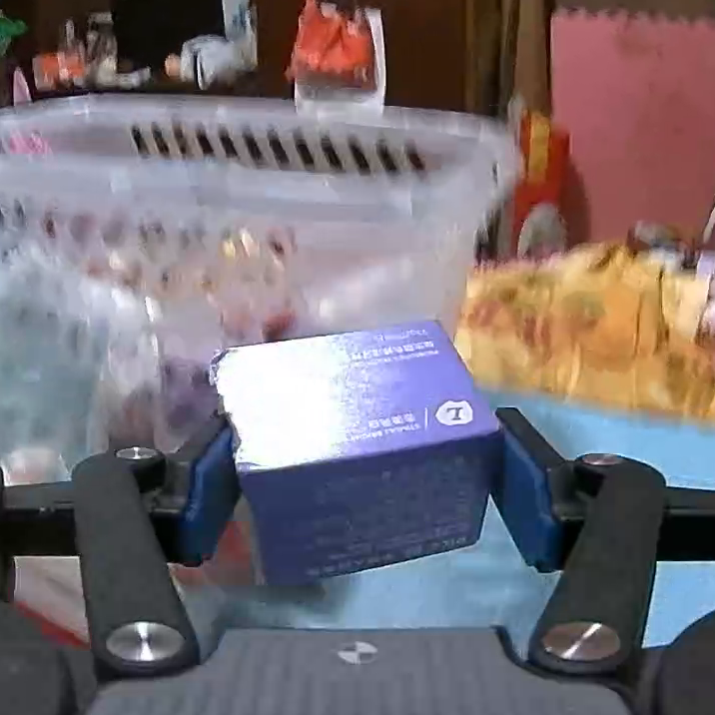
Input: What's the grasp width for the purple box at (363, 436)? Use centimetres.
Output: ~4 cm
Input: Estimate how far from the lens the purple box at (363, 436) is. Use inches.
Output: ~5 in
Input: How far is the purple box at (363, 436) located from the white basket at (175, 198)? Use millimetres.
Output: ~136 mm
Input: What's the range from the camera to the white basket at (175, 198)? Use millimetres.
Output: ~235 mm
